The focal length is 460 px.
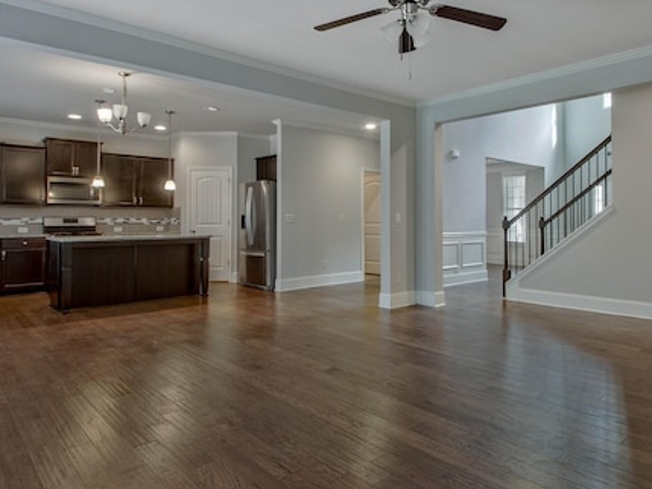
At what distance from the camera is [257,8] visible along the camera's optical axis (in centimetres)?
340

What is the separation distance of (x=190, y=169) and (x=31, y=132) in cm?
247

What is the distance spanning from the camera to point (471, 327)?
472 cm

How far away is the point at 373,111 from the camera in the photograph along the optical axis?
18.4 ft

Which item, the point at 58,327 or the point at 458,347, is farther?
the point at 58,327

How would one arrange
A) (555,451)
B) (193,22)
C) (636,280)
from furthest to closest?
1. (636,280)
2. (193,22)
3. (555,451)

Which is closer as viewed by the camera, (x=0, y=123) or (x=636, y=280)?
(x=636, y=280)

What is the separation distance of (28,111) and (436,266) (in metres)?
6.43

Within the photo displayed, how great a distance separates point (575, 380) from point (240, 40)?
385 centimetres

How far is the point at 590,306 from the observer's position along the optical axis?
17.6 feet

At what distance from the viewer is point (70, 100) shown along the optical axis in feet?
21.3

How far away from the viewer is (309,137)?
7791mm

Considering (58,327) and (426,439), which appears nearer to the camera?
(426,439)

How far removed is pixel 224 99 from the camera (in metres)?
6.15

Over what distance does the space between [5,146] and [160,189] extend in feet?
7.47

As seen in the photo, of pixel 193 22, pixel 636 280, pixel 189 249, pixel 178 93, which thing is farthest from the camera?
pixel 189 249

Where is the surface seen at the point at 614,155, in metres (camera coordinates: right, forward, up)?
(3.55, 5.19, 1.09)

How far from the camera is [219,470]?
2.17 meters

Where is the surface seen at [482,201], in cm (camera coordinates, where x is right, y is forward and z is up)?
(288, 805, 79)

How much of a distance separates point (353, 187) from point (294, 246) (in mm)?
1671

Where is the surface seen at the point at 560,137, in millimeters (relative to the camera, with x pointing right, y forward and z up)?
(5375, 9792, 2451)

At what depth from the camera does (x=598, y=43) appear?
373cm

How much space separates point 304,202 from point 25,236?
14.3 feet
